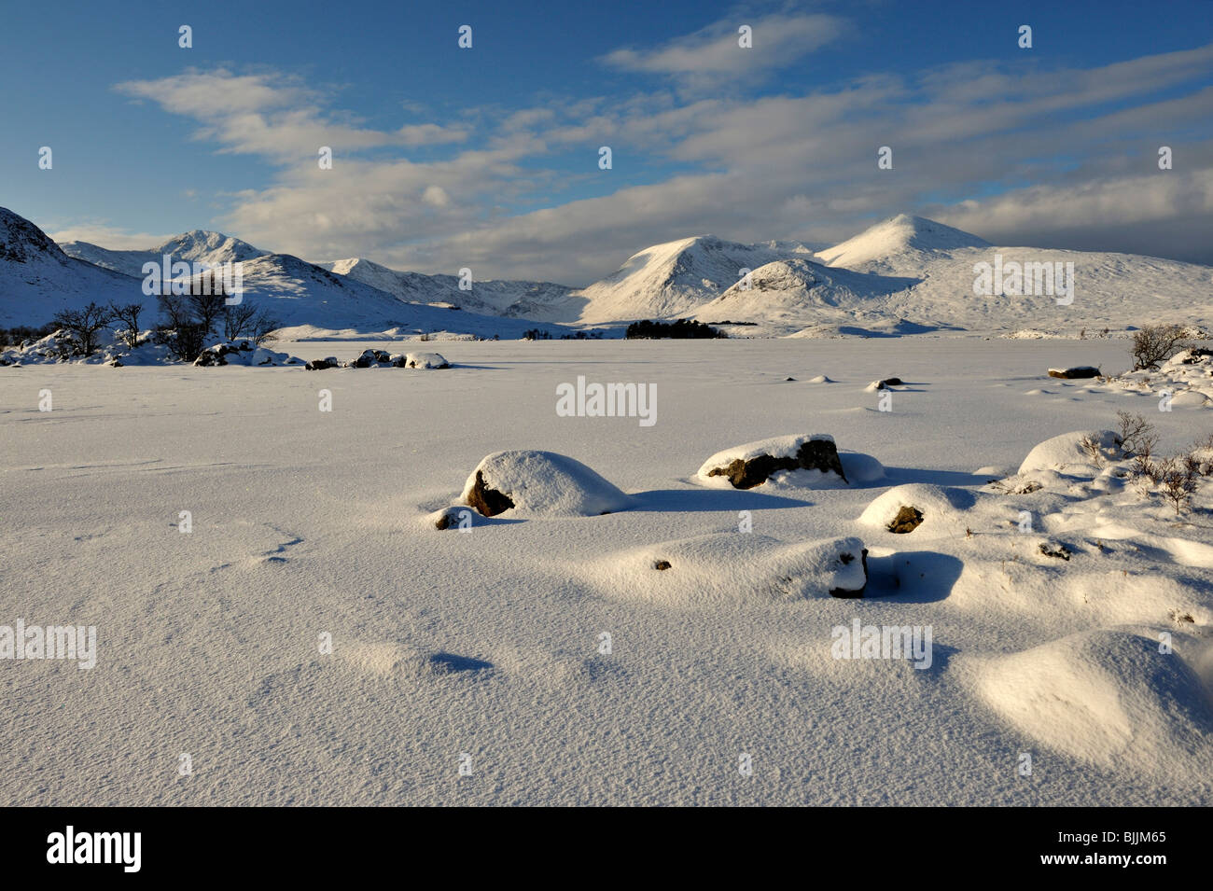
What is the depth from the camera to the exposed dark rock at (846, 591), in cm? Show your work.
Edge pixels: (868, 551), (832, 597)
Real size across the view ≈ 29.0 cm
Size in the image = √((868 - 832)² + (597 - 551)²) = 58 px
Focal length ≈ 700 px
Distance = focal length × real size / size in the image = 700 × 29.0 / 58 = 350.0 cm
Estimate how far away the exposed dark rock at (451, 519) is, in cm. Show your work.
Edge pixels: (434, 522), (472, 518)
Real size across the view ≈ 26.6 cm
Size in the image = √((472 - 434)² + (522 - 518)²) = 38 px
Distance = focal length × real size / size in the image = 700 × 26.6 / 38 = 490.0 cm
